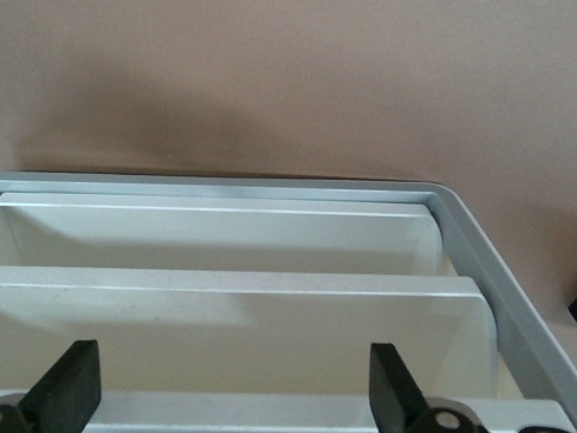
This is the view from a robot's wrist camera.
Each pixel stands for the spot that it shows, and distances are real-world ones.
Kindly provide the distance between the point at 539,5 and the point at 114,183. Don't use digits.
Nine inches.

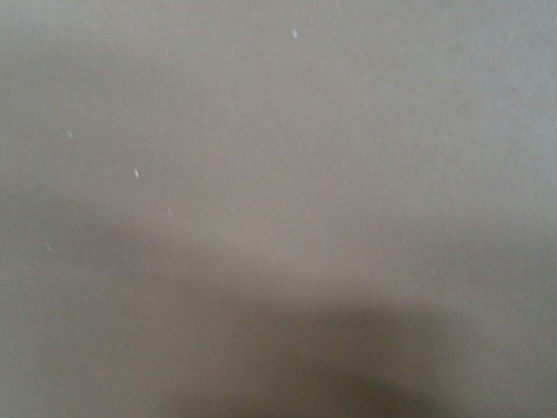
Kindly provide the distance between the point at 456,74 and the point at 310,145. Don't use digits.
Three inches.

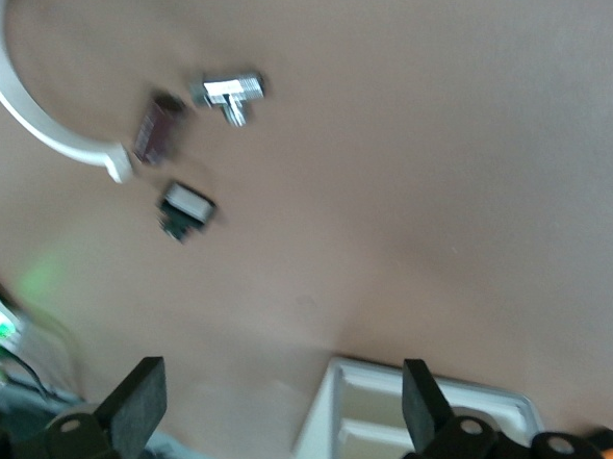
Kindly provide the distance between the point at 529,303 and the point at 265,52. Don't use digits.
Fifteen inches.

